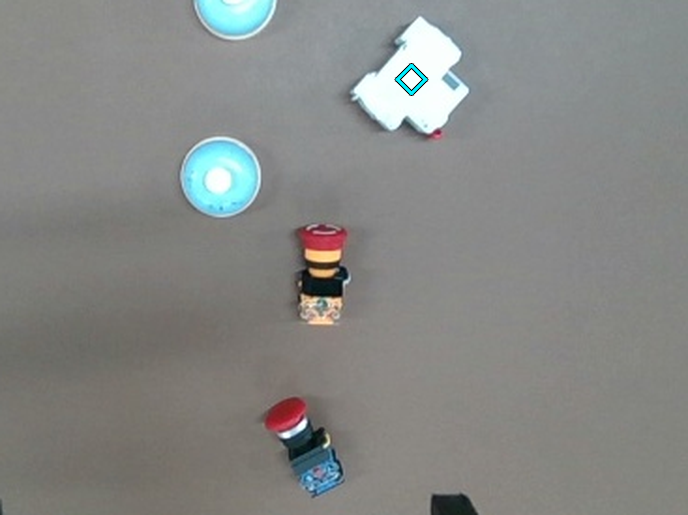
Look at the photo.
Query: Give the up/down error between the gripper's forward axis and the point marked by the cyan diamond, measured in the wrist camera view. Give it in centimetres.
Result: Nudge it 13.9 centimetres up.
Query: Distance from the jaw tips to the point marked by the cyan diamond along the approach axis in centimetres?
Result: About 39.3 centimetres, forward only.
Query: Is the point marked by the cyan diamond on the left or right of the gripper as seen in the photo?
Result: Right, that's it.
